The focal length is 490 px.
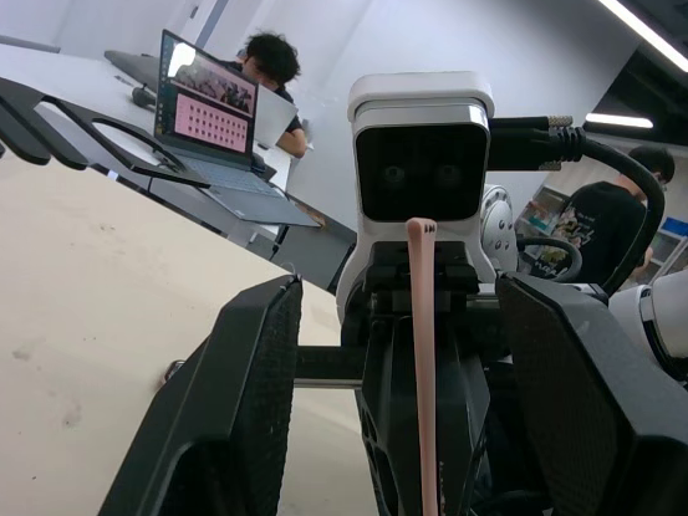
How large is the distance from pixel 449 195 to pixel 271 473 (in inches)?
4.41

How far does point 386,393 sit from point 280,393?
4.8cm

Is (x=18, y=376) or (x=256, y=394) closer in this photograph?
(x=256, y=394)

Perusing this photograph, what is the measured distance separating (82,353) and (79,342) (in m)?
0.012

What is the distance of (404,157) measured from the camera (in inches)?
6.06

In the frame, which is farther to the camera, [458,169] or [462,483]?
[458,169]

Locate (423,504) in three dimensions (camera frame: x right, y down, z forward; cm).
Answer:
(1.6, 4.9, 9.7)

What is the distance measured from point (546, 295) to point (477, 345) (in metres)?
0.078

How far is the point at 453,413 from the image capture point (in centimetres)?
11.4

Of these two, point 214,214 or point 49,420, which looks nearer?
point 49,420

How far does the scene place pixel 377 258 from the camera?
0.554ft

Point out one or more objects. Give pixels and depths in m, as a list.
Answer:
- strap [423,356]: 0.102 m
- laptop [209,98]: 1.009 m

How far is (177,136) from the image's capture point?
3.114ft

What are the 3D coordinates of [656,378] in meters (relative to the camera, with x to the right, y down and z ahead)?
(0.040, 0.016, 0.061)

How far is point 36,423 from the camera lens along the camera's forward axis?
10.25 inches

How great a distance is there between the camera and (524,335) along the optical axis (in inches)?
3.44

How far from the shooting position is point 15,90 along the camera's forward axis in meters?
0.108

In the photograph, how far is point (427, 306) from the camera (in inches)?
4.03
